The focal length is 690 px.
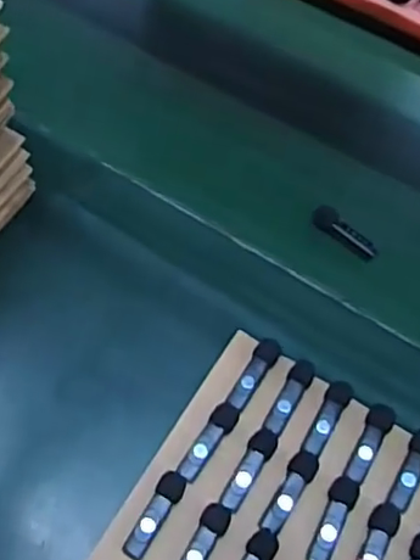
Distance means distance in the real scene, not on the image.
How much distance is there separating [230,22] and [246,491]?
632mm

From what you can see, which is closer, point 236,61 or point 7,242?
point 7,242

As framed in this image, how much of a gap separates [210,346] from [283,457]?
0.114 m

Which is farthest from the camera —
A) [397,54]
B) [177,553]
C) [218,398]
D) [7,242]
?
[397,54]

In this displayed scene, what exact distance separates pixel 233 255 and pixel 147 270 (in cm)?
7.9

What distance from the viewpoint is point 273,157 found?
2.519 feet

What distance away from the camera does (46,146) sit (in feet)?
2.089

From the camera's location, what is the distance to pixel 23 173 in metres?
0.580

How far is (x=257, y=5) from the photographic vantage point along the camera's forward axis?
2.892 feet

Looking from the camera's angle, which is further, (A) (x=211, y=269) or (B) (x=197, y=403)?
(A) (x=211, y=269)

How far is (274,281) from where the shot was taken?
0.620 meters

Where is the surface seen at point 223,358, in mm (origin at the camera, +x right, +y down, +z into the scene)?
(10, 63, 561)

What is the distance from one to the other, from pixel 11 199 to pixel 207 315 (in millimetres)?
199

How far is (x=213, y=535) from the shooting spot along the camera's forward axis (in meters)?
0.491

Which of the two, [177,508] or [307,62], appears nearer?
[177,508]

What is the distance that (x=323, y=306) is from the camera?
0.608 metres

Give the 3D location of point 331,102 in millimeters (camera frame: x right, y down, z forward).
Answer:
(157, -231, 910)

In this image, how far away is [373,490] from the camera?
52.1 centimetres

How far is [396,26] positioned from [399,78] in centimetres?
9.4

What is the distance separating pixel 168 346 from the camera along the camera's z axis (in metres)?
0.588

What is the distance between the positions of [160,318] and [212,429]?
0.389ft

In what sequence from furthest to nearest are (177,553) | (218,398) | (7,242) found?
(7,242) > (218,398) > (177,553)

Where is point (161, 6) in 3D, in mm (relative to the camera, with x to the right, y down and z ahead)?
(-68, -382, 946)
